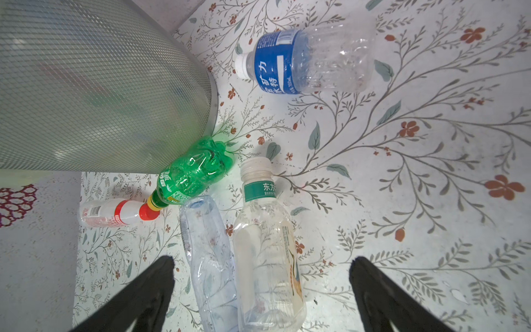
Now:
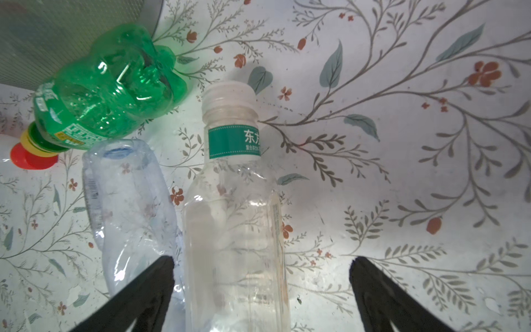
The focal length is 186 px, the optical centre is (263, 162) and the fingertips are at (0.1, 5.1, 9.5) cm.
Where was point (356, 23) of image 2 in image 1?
[324, 110]
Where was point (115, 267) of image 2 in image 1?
[195, 284]
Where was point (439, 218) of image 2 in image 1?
[402, 229]
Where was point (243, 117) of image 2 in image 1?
[264, 176]
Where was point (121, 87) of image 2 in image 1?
[200, 169]
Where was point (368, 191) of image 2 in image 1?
[350, 214]
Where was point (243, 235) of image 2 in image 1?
[272, 254]
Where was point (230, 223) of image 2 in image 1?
[263, 246]
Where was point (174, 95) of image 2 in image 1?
[226, 167]
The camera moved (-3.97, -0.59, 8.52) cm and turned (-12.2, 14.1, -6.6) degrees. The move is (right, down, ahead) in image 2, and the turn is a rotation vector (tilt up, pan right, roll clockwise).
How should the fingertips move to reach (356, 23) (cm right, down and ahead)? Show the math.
Same point in image 1: (324, 110)
Lens distortion: small
Corrected for the turn = (324, 110) rotated by (12.2, -14.1, 6.6) degrees = (287, 73)
Parallax in x = 287 − 356 = -69 px
Pixels from centre = 287 − 263 = 24 px
Depth = (focal length × move right − pixels from centre × move ahead) ÷ parallax = (186 × (-3.97) − 24 × 8.52) ÷ (-69) = (-738.42 − 204.48) ÷ (-69) = -942.9 ÷ (-69) = 13.7 cm
Right of the camera ≈ 6.9 cm
Down from the camera ≈ -9.6 cm
Offset = (right, down, depth) − fingertips = (6.9, -9.6, 13.7) − (0.1, 5.1, 9.5) = (6.8, -14.7, 4.2) cm
Between the fingers? no
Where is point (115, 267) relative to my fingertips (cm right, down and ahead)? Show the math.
Same point in image 1: (195, 284)
Lens distortion: small, but non-square pixels can throw off triangulation
Depth ≈ 13.2 cm
Right of the camera ≈ -10.5 cm
Down from the camera ≈ 6.9 cm
Offset = (right, down, depth) − fingertips = (-10.5, 6.9, 13.2) − (0.1, 5.1, 9.5) = (-10.6, 1.8, 3.7) cm
Between the fingers? no
